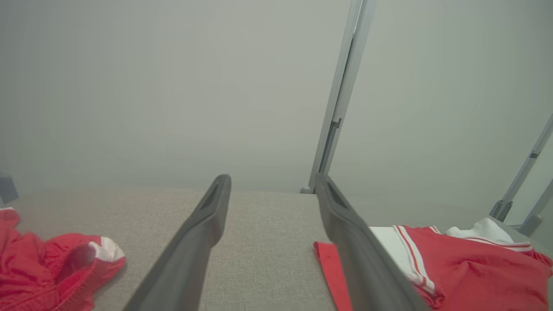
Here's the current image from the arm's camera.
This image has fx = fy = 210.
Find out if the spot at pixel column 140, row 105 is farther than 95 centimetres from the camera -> No.
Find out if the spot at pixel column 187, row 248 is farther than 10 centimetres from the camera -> No.
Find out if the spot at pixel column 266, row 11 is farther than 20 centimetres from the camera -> Yes.
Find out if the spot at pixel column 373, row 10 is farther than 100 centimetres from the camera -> No.
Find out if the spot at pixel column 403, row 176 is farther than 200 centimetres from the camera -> No.
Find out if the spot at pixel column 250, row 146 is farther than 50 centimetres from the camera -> Yes.
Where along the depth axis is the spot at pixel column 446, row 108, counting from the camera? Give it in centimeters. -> 74.2
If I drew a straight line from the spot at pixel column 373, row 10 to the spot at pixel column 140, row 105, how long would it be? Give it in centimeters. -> 70.5
